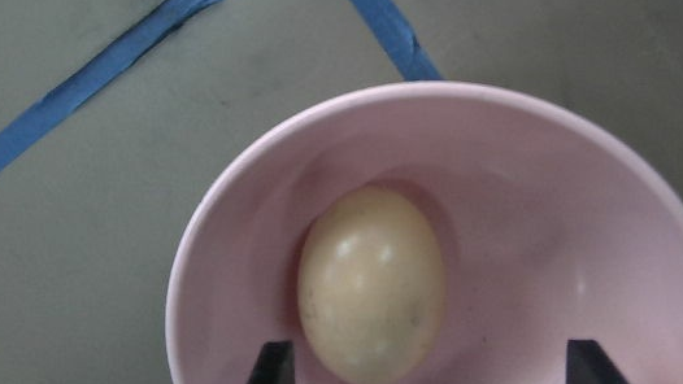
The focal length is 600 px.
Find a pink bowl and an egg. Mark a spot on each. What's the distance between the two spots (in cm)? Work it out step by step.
Pink bowl: at (569, 241), depth ≈ 17.4 cm
Egg: at (370, 279), depth ≈ 16.6 cm
Gap in the image plane ≈ 5.8 cm
Depth gap = 17.4 - 16.6 = 0.8 cm
Straight-line distance = √(gap in the image plane² + depth gap²) = √(5.8² + 0.8²) = 5.9 cm
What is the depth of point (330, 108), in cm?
13.3
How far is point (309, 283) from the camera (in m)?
0.174
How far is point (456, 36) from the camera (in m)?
0.182
